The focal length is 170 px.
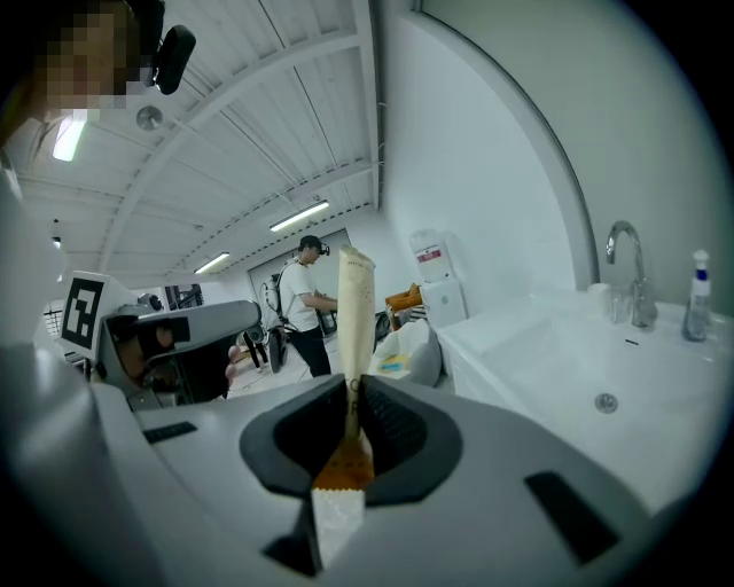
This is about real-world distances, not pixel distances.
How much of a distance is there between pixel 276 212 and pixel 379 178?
199.2 centimetres

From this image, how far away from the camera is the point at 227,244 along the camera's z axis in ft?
10.396

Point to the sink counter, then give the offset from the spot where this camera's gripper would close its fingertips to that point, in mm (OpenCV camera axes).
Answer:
(493,330), offset (436, 74, 379)

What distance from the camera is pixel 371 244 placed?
172.62 inches

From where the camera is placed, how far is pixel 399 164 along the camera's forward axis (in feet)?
5.812

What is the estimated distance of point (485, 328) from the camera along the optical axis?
521mm

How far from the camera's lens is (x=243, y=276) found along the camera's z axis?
4.135 m

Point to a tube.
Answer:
(353,300)

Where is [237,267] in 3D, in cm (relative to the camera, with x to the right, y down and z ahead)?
(-339.3, -66.5, 410.1)

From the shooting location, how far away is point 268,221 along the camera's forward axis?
3086 mm

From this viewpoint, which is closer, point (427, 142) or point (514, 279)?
point (514, 279)

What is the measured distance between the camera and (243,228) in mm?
2645

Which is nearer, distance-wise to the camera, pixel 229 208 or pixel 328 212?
pixel 229 208

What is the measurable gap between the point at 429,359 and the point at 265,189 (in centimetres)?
307.7

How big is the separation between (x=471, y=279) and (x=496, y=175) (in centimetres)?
75.1

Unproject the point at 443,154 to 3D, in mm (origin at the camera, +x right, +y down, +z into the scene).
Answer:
(523, -902, 899)

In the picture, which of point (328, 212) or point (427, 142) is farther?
point (328, 212)

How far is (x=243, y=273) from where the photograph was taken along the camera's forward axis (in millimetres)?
4128

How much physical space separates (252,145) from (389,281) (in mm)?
3818
